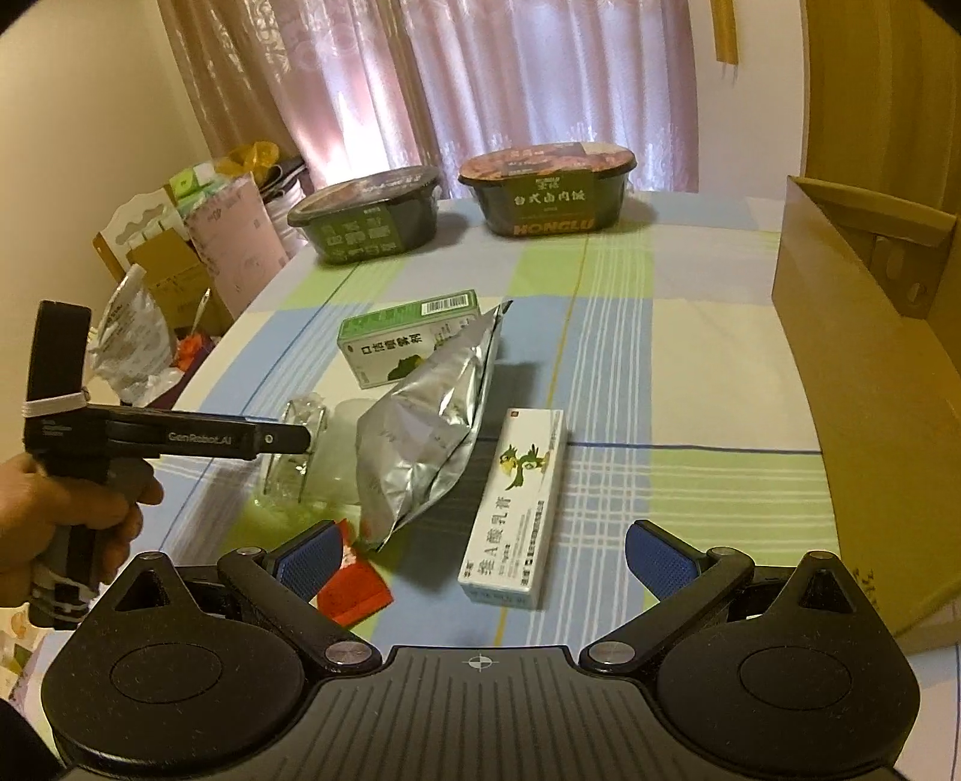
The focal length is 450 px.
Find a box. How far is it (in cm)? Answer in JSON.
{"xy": [502, 568], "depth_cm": 22.2}
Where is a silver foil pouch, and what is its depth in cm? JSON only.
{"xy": [418, 435], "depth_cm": 25.3}
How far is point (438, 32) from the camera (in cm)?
101.7
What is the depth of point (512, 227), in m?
0.502
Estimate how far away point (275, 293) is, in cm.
55.4
